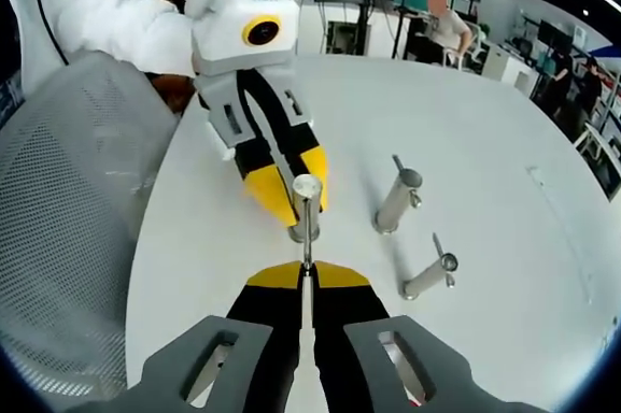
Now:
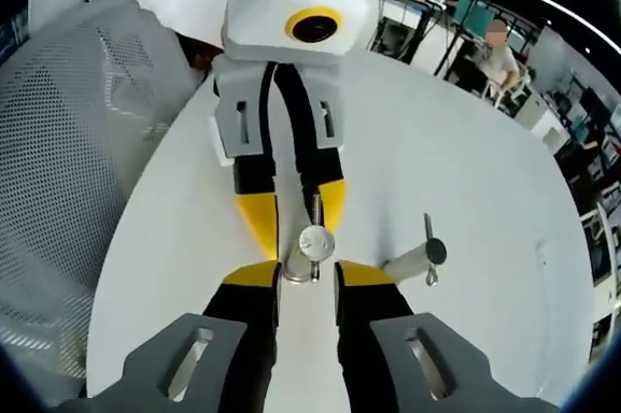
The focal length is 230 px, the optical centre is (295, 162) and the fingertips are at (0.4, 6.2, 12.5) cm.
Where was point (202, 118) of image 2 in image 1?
[195, 132]
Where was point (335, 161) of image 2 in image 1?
[308, 133]
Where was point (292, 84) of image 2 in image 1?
[258, 84]
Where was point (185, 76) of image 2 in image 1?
[165, 116]
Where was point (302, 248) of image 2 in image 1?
[296, 190]
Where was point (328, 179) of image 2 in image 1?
[307, 147]
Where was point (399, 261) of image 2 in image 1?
[387, 204]
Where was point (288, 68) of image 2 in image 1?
[252, 72]
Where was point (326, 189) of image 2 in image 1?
[307, 156]
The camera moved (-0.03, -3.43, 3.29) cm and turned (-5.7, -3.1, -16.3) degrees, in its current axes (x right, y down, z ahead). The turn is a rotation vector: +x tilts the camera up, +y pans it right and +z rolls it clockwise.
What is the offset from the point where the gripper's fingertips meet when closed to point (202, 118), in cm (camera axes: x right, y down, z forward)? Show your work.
Match in image 1: (195, 132)
Lens distortion: too large to triangulate
Depth ~ 24.1 cm
Right of the camera ~ -10.4 cm
Down from the camera ~ -4.9 cm
From the fingertips = (right, down, depth) - fingertips = (-10.4, -4.9, 24.1) - (0.4, 6.2, 12.5) = (-10.8, -11.1, 11.6) cm
If I closed now, would that point be between the fingertips? no
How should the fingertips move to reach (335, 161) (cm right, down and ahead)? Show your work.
Match in image 1: (308, 133)
Lens distortion: small
Corrected for the turn = (308, 133) rotated by (5.7, 3.1, 16.3) degrees = (332, 116)
Shift in y = 116 - 161 = -45 px
Pixels from centre = 116 - 162 = -46 px
Depth = (focal length * move down - pixels from centre * move ahead) / shift = (230 * (-3.43) - (-46) * 3.29) / (-45) = (-788.9 - (-151.34)) / (-45) = -637.56 / (-45) = 14.2 cm
Right of the camera = (x - centre x) * depth / focal length = (335 - 295) * 14.2 / 230 = 2.5 cm
Down from the camera = (y - centre y) * depth / focal length = (161 - 162) * 14.2 / 230 = -0.1 cm
From the fingertips = (right, down, depth) - fingertips = (2.5, -0.1, 14.2) - (0.4, 6.2, 12.5) = (2.1, -6.3, 1.7) cm
If I closed now, would that point be between the fingertips? no
